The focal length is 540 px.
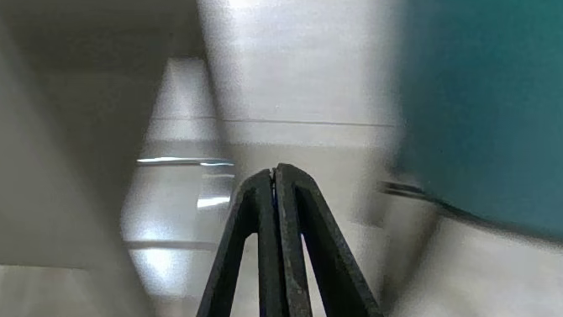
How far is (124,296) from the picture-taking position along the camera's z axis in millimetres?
443

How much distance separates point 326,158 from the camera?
3.815 ft

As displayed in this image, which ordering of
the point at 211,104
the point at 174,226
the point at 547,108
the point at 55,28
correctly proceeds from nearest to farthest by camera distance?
the point at 547,108 < the point at 55,28 < the point at 211,104 < the point at 174,226

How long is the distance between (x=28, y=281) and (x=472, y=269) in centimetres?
82.3

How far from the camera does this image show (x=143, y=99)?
0.462 metres

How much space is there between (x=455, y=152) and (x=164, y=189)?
848mm

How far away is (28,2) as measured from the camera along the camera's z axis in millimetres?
569

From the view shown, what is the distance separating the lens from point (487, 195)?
370mm

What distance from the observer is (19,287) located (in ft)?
3.169

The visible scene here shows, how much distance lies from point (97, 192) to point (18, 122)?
94 millimetres

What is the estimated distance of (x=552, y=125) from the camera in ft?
0.981

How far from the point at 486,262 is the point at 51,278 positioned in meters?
0.802

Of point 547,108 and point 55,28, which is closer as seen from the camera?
point 547,108

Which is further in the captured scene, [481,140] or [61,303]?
[61,303]

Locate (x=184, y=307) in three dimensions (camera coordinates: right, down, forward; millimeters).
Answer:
(-176, 266, 939)

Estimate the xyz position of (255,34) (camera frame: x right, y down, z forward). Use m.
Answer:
(-0.076, -0.324, 1.451)

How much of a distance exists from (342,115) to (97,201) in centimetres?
93.0

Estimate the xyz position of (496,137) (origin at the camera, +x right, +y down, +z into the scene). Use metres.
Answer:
(0.121, -0.011, 0.322)

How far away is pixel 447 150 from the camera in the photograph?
1.161 feet

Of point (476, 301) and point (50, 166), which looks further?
point (476, 301)

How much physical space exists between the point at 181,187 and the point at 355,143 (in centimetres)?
38.4

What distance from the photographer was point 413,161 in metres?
0.391

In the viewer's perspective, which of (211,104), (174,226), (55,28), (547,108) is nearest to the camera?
(547,108)
